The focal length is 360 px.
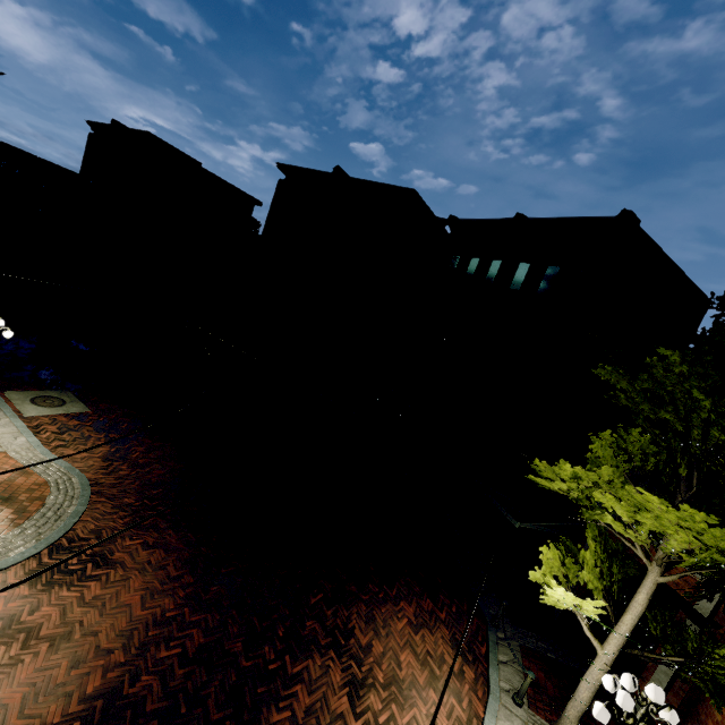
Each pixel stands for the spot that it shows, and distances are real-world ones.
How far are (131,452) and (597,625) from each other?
16.4m

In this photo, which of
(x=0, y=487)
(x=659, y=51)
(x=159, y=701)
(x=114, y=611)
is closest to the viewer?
(x=159, y=701)

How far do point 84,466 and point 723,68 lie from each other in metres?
95.3

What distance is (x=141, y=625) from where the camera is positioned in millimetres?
7520

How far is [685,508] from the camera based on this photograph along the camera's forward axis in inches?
242

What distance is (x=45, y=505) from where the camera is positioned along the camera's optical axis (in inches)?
371

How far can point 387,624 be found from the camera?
32.1ft

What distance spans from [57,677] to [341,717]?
521 cm

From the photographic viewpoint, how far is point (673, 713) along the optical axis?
18.6ft

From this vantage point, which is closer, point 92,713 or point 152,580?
point 92,713

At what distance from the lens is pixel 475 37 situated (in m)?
77.6

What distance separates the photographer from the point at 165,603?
816 centimetres

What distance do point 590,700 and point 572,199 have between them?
88.6m

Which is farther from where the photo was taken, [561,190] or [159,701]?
[561,190]

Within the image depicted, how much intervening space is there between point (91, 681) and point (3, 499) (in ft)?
18.4

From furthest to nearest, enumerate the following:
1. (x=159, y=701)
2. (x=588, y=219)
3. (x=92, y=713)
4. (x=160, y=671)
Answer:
(x=588, y=219) → (x=160, y=671) → (x=159, y=701) → (x=92, y=713)

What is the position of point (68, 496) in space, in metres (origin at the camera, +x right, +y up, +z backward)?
(-8.08, -3.69, -9.96)

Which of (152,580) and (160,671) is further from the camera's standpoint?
(152,580)

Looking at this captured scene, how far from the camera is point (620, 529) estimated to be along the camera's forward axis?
25.2 ft

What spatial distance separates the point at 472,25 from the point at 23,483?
4163 inches

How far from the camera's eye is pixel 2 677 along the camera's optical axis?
19.6ft

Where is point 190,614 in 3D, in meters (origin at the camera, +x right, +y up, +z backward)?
(-3.85, -5.65, -8.12)

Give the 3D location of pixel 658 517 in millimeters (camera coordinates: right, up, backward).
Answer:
(5478, -2859, -6703)
